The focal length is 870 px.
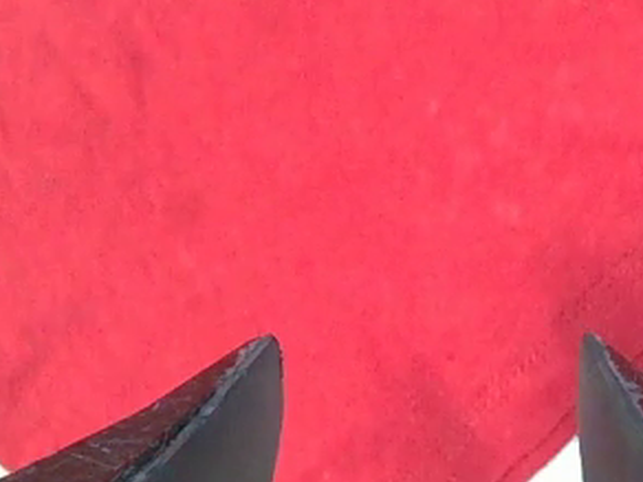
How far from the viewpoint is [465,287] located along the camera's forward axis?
252 millimetres

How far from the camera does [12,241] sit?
0.931 ft

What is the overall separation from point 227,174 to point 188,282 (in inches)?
1.43

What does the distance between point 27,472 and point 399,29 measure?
0.175 metres

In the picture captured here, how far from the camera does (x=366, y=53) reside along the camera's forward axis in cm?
24.4

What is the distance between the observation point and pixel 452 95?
0.241 meters

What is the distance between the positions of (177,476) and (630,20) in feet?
0.596

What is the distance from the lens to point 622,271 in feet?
0.788

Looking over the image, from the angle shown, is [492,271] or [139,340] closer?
[492,271]

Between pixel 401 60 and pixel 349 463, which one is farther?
pixel 349 463

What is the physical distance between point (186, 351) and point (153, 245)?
34mm

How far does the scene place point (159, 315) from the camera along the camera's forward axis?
27.7cm

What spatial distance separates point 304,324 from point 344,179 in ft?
0.153

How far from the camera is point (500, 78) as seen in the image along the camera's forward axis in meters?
0.237

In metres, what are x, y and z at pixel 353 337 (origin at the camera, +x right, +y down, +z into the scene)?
(0.010, 0.029, 0.264)

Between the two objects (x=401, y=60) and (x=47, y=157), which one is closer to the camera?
(x=401, y=60)

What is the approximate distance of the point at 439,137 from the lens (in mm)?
245

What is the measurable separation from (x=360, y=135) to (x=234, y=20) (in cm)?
4.8

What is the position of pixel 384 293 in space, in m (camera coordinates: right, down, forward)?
(0.019, 0.016, 0.258)

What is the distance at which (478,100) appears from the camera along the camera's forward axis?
0.240 m

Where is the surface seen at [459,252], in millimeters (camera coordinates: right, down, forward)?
(40, 3, 250)
